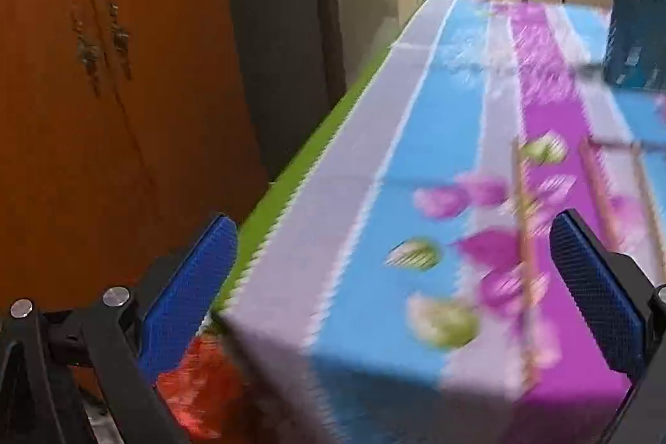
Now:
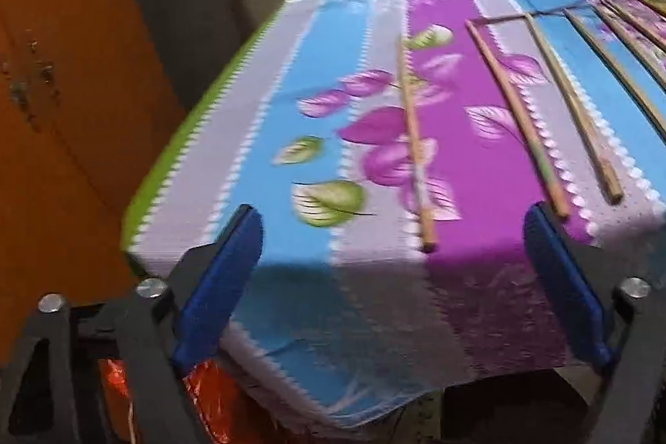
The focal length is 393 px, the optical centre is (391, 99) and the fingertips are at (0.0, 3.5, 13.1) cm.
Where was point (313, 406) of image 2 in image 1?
out of view
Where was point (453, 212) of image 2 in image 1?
[555, 355]
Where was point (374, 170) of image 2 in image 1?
[486, 297]
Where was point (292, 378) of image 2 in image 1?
[345, 439]
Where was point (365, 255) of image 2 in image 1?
[471, 386]
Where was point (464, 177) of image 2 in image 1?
[567, 324]
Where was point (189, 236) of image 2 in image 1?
[295, 319]
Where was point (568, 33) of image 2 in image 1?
out of view
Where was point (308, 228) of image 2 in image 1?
[420, 346]
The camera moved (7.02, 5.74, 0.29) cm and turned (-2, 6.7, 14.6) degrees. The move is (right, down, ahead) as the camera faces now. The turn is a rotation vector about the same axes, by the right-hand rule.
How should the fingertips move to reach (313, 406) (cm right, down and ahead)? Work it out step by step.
Match in image 1: out of view, so can't triangulate
Depth ≈ 21.9 cm
Right of the camera ≈ -5.7 cm
Down from the camera ≈ 22.6 cm
From the fingertips = (right, down, depth) - fingertips = (-5.7, 22.6, 21.9) - (0.0, 3.5, 13.1) = (-5.7, 19.1, 8.8) cm
Between the fingers? no
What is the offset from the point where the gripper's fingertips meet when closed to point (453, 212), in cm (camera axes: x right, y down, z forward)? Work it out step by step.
Match in image 1: (555, 355)
Lens distortion: too large to triangulate
Depth ≈ 17.9 cm
Right of the camera ≈ 2.9 cm
Down from the camera ≈ 5.3 cm
From the fingertips = (right, down, depth) - fingertips = (2.9, 5.3, 17.9) - (0.0, 3.5, 13.1) = (2.9, 1.8, 4.8) cm
Between the fingers? no
